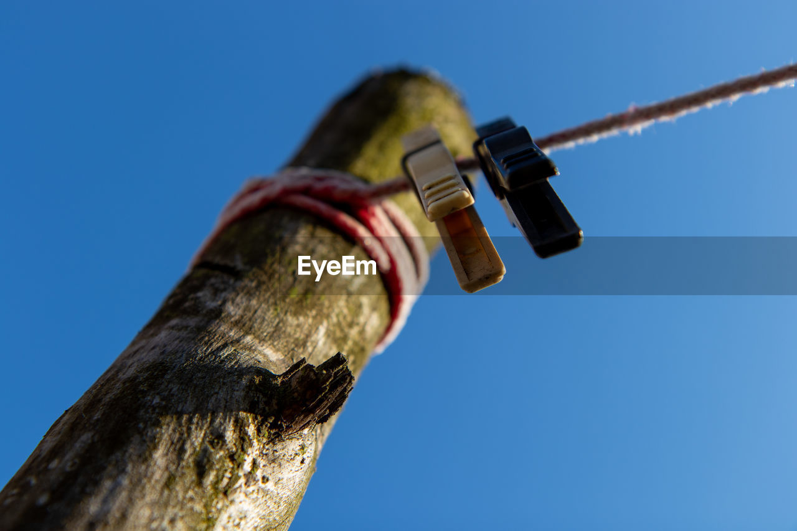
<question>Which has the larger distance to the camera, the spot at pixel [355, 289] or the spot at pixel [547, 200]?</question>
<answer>the spot at pixel [355, 289]</answer>
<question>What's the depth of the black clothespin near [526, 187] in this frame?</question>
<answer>248 mm</answer>
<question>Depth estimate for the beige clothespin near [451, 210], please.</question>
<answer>251 mm</answer>
